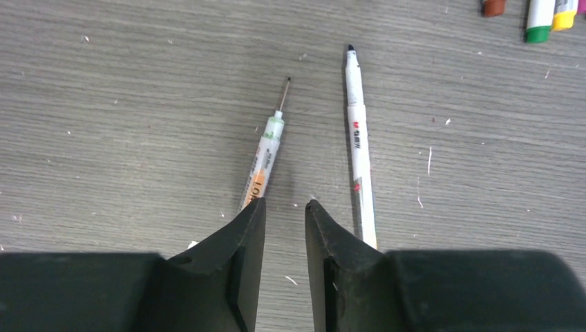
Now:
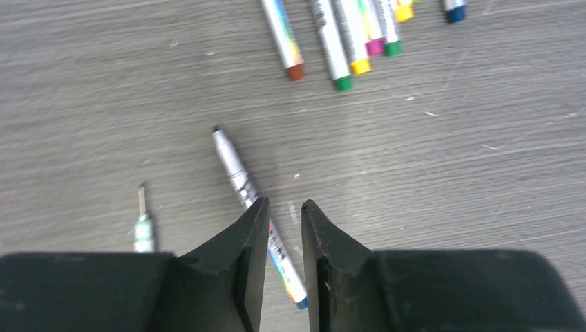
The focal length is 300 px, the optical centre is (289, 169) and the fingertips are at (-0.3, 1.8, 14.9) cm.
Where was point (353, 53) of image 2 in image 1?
[564, 3]
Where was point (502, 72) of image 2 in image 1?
out of view
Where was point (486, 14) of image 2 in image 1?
out of view
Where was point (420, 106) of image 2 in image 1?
out of view
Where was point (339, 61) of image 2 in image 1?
[547, 7]
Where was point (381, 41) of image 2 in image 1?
out of view
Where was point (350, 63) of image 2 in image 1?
[556, 14]
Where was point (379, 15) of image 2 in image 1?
out of view
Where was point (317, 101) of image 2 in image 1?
[498, 48]
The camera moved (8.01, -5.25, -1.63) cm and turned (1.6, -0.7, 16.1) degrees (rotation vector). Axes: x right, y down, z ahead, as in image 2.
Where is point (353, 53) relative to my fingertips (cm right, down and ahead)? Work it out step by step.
In image 1: (564, 3)
Lens distortion: small
Corrected for the turn = (564, 3) rotated by (-1.6, 0.7, -16.1) degrees = (510, -57)
Disparity in x = 510 − 353 = 157 px
Pixels from centre = 510 − 289 = 221 px
Depth = (focal length × move right − pixels from centre × move ahead) ÷ disparity = (300 × 8.01 − 221 × (-1.63)) ÷ 157 = (2403 − (-360.23)) ÷ 157 = 2763.23 ÷ 157 = 17.6 cm
Right of the camera = (x − centre x) × depth ÷ focal length = (353 − 289) × 17.6 ÷ 300 = 3.8 cm
Down from the camera = (y − centre y) × depth ÷ focal length = (53 − 169) × 17.6 ÷ 300 = -6.8 cm
Offset = (right, down, depth) − fingertips = (3.8, -6.8, 17.6) − (-0.3, 1.8, 14.9) = (4.1, -8.6, 2.7) cm
If I closed now, would that point be between the fingertips? no
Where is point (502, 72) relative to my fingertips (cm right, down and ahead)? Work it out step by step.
In image 1: out of view, so can't triangulate
Depth ≈ 19.1 cm
Right of the camera ≈ 13.7 cm
Down from the camera ≈ -6.3 cm
Offset = (right, down, depth) − fingertips = (13.7, -6.3, 19.1) − (-0.3, 1.8, 14.9) = (14.0, -8.1, 4.2) cm
If I closed now, would that point be between the fingertips? no
